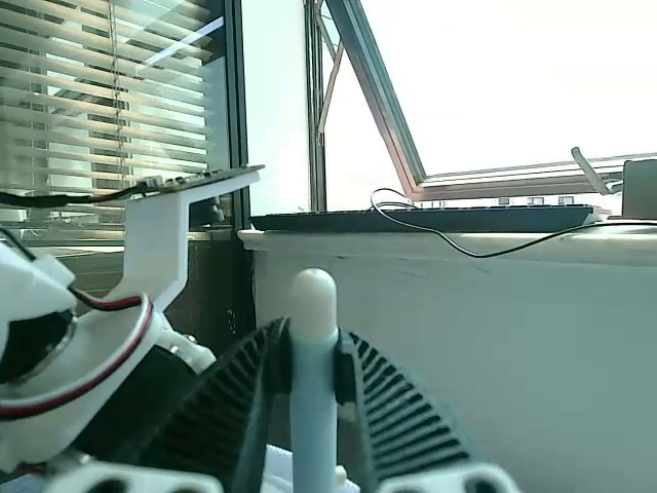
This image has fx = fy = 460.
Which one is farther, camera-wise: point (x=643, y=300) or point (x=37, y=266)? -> Point (x=643, y=300).
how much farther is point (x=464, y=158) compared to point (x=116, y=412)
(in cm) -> About 90.5 cm.
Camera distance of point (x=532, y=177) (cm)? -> About 91.4 cm.
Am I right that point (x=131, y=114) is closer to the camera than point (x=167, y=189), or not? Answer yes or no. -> No.
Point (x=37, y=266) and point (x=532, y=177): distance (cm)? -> About 92.8 cm.
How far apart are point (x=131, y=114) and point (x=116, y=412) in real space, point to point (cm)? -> About 67.2 cm.
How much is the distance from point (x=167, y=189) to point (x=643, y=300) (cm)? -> About 38.7 cm.
